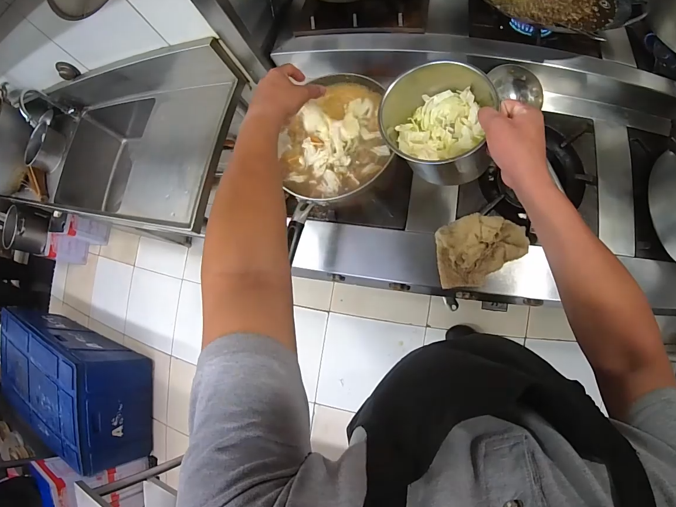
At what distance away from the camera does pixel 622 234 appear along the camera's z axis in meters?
0.566

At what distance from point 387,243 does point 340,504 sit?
2.173 ft

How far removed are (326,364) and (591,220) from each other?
114.0 centimetres

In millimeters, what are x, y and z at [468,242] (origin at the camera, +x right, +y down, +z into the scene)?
(231, -17, 614)

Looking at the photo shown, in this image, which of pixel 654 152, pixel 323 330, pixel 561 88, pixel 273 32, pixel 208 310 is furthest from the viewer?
pixel 323 330

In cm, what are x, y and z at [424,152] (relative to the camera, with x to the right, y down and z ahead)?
(11.6, -13.7, 46.5)

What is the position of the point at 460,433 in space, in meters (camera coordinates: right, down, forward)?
(0.096, 0.150, 0.258)

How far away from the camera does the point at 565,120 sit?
24.37 inches

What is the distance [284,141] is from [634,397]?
2.434ft

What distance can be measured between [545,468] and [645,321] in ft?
0.640

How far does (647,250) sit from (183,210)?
3.314 ft

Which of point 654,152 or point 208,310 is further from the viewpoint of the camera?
point 654,152

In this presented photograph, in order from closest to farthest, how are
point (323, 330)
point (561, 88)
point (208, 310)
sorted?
1. point (208, 310)
2. point (561, 88)
3. point (323, 330)

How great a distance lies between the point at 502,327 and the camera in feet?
4.255

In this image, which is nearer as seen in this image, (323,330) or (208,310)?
(208,310)

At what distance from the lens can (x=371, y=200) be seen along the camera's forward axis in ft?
2.319

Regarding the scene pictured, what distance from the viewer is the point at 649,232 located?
1.723ft

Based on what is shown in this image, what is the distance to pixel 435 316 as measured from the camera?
1.388 metres

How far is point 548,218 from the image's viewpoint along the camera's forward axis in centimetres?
32.4

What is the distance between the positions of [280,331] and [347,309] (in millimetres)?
1202

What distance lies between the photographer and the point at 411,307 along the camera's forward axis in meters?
1.404

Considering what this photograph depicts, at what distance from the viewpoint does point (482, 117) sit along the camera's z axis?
0.369m
